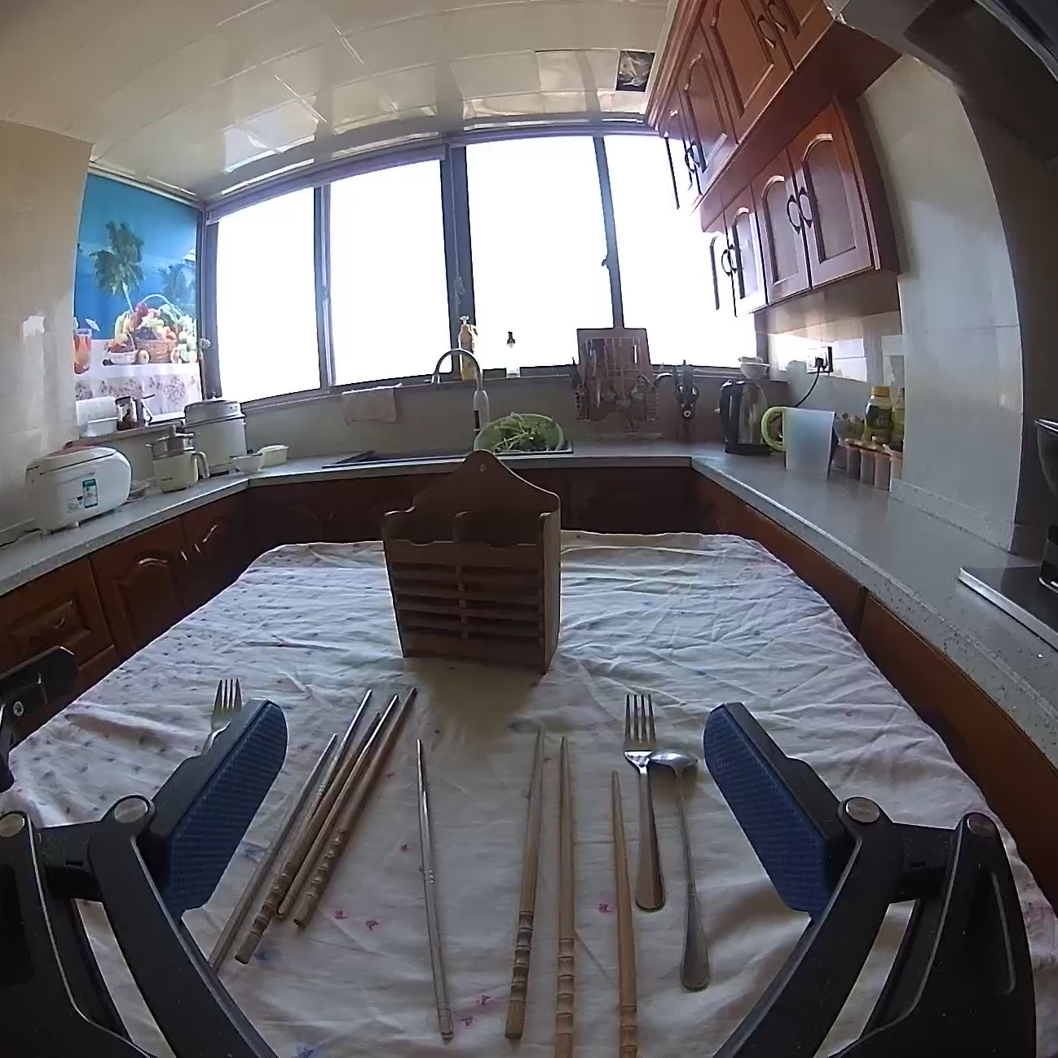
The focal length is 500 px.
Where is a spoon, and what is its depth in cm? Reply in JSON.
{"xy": [686, 863], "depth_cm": 21.9}
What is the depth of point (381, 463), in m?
1.520
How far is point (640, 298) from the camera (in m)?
1.860
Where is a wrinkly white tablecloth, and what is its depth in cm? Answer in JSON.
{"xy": [686, 619], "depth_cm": 49.8}
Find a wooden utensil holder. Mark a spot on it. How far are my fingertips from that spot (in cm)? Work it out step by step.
Where the fingertips would meet: pixel (496, 696), depth ~ 12.9 cm
Wooden utensil holder: pixel (474, 586), depth ~ 42.7 cm
Ahead = object depth - fingertip depth = 42.7 - 12.9 = 29.8 cm
Right of the fingertips ~ -1.6 cm
Down from the fingertips ~ -1.2 cm
Distance = sqrt(ahead**2 + right**2 + down**2) = sqrt(29.8**2 + (-1.6)**2 + (-1.2)**2) = 29.9 cm
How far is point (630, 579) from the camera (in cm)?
61.3
